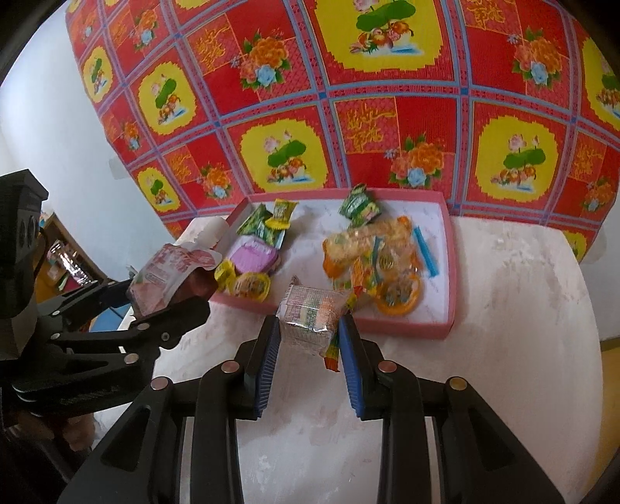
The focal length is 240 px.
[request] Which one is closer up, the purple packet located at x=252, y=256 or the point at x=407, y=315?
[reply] The point at x=407, y=315, I think.
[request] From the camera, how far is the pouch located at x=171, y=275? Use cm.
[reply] 13.5 centimetres.
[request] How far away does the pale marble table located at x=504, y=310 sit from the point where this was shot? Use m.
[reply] The camera is 0.163 metres from the pale marble table located at x=504, y=310.
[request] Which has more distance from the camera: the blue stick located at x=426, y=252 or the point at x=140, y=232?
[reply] Farther: the point at x=140, y=232
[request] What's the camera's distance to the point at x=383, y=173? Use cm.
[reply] The point at x=383, y=173 sits about 26.3 centimetres away.
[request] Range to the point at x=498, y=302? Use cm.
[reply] About 17.0 centimetres.
